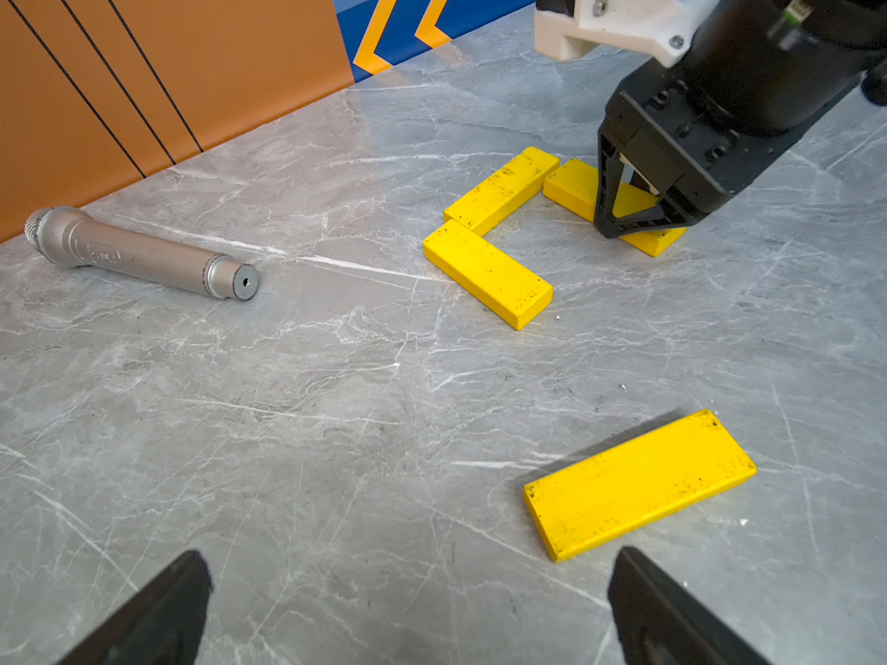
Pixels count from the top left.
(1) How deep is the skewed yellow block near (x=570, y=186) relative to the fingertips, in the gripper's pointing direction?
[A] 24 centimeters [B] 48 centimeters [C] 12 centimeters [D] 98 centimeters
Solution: [A] 24 centimeters
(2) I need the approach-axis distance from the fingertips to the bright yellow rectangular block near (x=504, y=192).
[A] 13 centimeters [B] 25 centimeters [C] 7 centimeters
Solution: [B] 25 centimeters
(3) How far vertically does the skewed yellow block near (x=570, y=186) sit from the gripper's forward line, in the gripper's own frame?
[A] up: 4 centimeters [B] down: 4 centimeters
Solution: [A] up: 4 centimeters
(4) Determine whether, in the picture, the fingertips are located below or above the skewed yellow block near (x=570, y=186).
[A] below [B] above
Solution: [A] below
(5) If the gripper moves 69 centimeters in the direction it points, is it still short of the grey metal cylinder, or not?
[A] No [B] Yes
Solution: [A] No
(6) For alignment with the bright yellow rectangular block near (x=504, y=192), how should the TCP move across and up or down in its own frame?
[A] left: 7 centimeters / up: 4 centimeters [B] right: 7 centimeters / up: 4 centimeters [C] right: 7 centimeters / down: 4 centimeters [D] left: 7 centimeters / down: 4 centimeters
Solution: [B] right: 7 centimeters / up: 4 centimeters
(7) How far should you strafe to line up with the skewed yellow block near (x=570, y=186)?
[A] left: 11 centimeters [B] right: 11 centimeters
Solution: [B] right: 11 centimeters
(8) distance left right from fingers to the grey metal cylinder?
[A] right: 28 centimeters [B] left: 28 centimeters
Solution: [B] left: 28 centimeters
